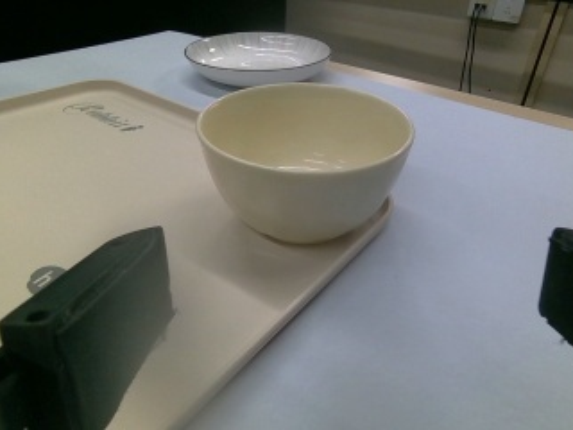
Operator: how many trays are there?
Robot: just one
Operator: What's farther from the viewpoint: the surface at (457, 24) or the bowl located at (303, 156)? Reply in plain English.
Robot: The surface at (457, 24), it's more distant.
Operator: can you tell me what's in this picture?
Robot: a cream bowl sits on the edge of a beige tray on a pale table, with a shallow white dish behind it and dark gripper fingers at the sides.
Operator: Is the camera more than 3.4 meters away from the surface at (484, 77)? (Y/N)
Robot: N
Operator: How far from the camera would you say the surface at (101, 316) is in metres? Reply in plain English.
Robot: Looks like 0.065 meters.
Operator: Report the point-to-point distance between the bowl located at (303, 156) and the surface at (536, 249). Use metres. Reply in plain English.
Robot: About 0.168 meters apart.
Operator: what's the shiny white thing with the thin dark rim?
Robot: it's a shallow dish, like a plate or a low bowl.
